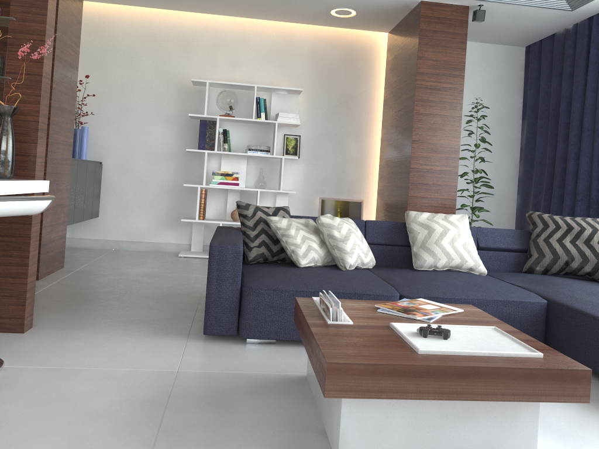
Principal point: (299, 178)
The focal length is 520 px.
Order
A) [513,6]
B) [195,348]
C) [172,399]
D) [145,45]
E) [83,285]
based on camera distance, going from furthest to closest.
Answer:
1. [145,45]
2. [513,6]
3. [83,285]
4. [195,348]
5. [172,399]

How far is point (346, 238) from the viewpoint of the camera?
3.24m

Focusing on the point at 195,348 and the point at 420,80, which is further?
the point at 420,80

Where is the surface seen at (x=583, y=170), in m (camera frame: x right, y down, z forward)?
(2.60, -0.07, 4.73)

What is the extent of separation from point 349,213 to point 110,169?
8.56ft

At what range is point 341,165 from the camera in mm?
5752

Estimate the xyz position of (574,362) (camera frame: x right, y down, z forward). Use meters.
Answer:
(0.85, 0.57, 1.59)

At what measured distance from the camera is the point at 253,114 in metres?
5.33

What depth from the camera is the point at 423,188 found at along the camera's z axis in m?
4.65

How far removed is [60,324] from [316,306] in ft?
4.92

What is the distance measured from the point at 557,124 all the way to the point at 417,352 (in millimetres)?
4429

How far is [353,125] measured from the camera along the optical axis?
5.77m

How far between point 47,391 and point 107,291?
66.6 inches

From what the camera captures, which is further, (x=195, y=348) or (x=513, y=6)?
(x=513, y=6)

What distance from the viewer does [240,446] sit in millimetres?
1612

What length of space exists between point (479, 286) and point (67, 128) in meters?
3.28

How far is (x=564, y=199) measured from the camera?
4944 mm

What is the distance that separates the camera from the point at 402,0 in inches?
184

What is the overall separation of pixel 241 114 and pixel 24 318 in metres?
3.45

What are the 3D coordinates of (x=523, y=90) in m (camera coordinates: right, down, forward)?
(2.54, -1.00, 5.87)

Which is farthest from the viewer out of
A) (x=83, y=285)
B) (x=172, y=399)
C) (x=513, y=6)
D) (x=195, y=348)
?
(x=513, y=6)

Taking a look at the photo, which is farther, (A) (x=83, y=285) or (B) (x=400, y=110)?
(B) (x=400, y=110)

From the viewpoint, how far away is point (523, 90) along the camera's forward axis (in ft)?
19.3
